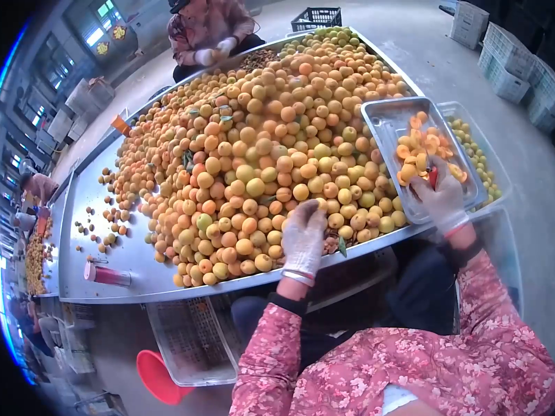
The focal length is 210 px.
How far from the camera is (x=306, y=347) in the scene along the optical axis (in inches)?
30.68

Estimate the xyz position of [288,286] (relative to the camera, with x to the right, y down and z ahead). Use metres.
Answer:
(0.015, 0.125, 0.325)

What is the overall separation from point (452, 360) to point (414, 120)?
585mm

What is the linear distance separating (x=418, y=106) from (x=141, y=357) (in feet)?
4.906

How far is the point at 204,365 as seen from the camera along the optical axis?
2.561 feet

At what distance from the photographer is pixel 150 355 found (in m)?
0.674

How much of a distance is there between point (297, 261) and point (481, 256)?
0.312 metres

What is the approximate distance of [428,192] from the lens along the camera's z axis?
0.918 ft

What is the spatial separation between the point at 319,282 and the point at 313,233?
0.435 metres

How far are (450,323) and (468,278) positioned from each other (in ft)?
0.672

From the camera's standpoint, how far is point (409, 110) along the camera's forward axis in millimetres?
496

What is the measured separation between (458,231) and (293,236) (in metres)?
0.274

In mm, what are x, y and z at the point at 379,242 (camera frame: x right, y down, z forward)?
(224, 80, 431)

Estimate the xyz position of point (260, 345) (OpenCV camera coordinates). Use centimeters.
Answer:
(-3.3, 21.6, 28.4)

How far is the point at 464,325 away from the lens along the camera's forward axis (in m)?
0.232

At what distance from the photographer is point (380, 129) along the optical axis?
49.8cm

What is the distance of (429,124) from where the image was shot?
0.474 m

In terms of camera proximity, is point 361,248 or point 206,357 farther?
point 206,357

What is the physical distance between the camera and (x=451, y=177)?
251mm
